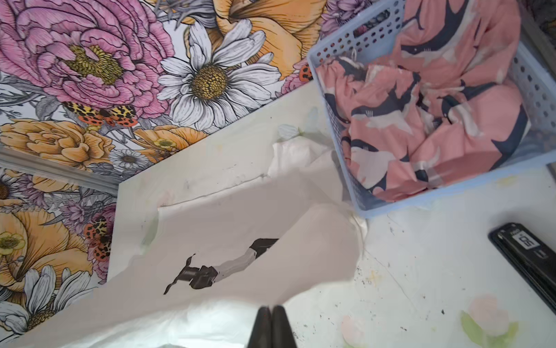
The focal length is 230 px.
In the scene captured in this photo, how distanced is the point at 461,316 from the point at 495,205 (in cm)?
15.3

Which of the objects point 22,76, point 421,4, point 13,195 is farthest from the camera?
point 13,195

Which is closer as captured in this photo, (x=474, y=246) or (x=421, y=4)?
(x=474, y=246)

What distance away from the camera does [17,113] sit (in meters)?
0.550

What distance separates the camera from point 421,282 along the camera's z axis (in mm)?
350

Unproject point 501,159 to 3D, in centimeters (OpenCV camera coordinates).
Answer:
(29.1, -1.7, 31.1)

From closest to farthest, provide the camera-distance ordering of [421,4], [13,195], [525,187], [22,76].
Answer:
[525,187], [421,4], [22,76], [13,195]

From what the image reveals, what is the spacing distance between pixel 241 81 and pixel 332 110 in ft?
0.801

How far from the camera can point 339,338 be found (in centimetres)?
37.7

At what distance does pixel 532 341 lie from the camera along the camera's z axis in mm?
282

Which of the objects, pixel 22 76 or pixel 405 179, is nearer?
pixel 405 179

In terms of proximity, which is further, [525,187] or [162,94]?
[162,94]

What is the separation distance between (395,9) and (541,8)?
0.229m

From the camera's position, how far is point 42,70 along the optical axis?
18.39 inches

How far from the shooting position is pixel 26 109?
1.782 ft

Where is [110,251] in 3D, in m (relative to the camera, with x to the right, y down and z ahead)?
(-0.623, 0.270, 0.826)

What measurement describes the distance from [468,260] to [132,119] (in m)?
0.768

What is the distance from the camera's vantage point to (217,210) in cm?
58.3

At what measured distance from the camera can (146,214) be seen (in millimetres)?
744

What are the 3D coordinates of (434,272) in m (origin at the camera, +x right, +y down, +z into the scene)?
(0.234, 0.139, 0.346)

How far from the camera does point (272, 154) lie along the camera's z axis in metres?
0.559

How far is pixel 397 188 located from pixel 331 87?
0.209m

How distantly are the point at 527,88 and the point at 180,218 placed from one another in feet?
2.328
